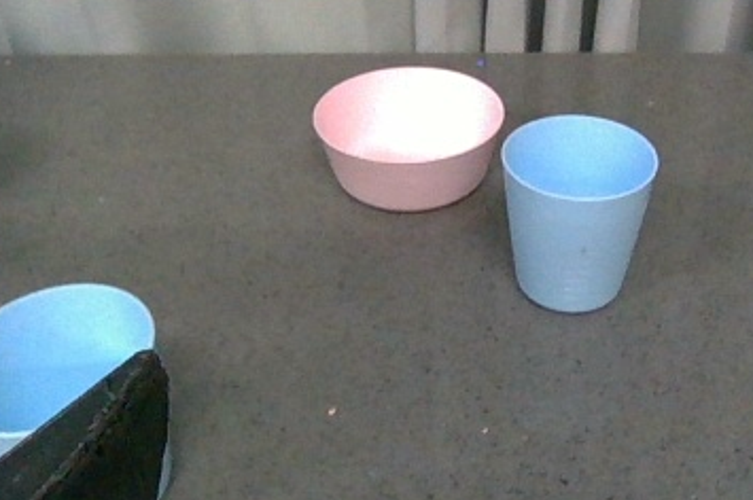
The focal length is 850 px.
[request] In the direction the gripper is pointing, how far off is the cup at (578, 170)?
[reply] The cup at (578, 170) is 32.6 cm ahead.
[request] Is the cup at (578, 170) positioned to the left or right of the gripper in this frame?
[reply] The cup at (578, 170)? right.
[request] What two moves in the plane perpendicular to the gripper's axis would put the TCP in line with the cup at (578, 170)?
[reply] The gripper should go 6.4 cm right and 15.5 cm down.
